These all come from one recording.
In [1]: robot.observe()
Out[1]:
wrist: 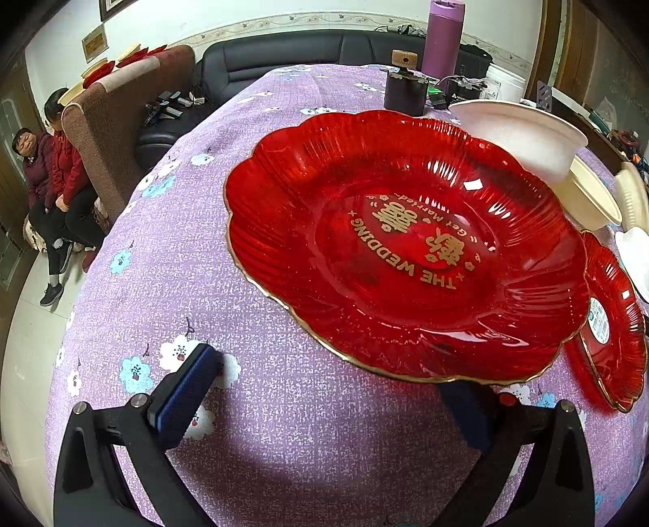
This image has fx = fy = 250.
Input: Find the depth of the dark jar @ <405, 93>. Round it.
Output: 25 centimetres
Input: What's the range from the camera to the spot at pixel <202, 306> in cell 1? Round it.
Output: 12 centimetres
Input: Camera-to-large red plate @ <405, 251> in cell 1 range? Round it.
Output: 14 centimetres
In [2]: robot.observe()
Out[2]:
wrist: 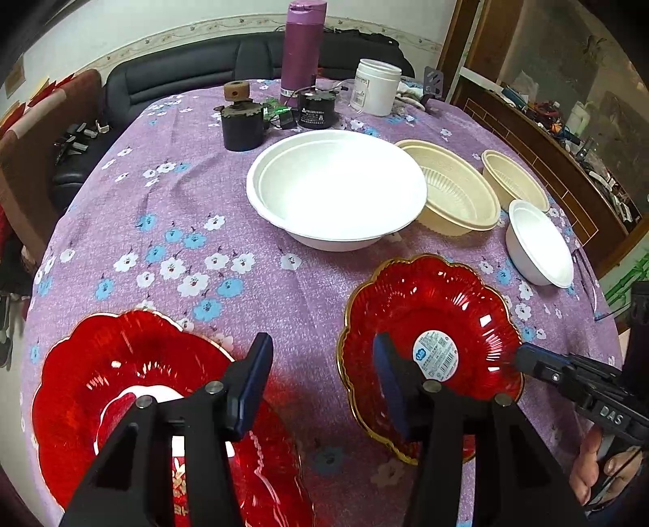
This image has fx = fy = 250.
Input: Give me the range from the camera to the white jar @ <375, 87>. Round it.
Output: 36 centimetres
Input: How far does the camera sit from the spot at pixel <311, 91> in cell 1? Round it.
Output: 32 centimetres
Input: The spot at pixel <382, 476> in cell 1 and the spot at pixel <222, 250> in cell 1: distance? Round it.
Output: 15 centimetres
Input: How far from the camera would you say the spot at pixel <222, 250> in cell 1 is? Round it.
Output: 14 centimetres
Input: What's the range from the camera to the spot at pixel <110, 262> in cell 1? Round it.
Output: 14 centimetres
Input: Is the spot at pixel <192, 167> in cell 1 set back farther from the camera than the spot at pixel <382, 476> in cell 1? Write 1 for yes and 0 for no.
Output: 1
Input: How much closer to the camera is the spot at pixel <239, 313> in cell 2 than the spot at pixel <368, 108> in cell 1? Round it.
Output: 10 centimetres
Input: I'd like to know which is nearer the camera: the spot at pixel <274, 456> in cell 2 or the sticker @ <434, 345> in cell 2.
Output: the spot at pixel <274, 456> in cell 2
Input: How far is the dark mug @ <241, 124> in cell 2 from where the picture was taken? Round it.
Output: 26 centimetres
